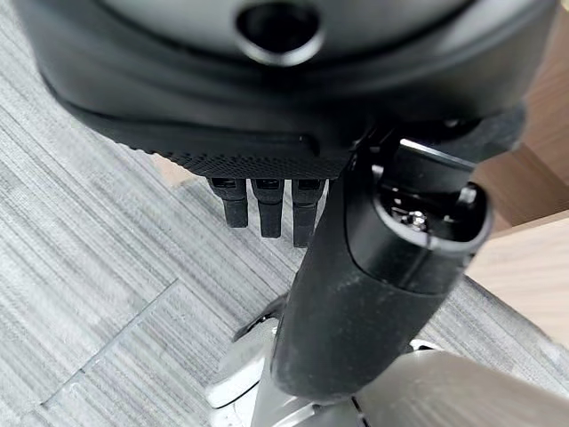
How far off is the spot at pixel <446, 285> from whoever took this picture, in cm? 6.7
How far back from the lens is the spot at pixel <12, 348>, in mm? 477
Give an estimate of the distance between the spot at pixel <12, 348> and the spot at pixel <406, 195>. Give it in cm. 71.9
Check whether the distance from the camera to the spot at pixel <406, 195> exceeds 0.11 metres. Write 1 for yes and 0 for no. 0
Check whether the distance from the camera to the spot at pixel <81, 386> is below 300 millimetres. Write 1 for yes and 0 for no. 0
